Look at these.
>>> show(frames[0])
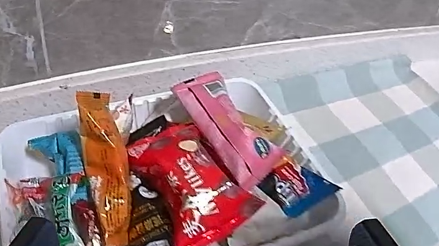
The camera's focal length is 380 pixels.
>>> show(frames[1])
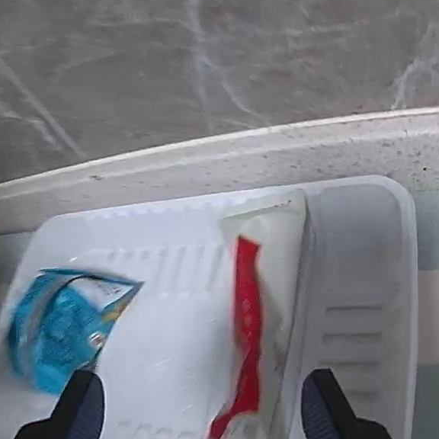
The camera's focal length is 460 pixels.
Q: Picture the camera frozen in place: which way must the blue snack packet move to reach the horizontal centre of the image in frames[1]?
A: right
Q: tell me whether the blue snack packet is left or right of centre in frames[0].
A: right
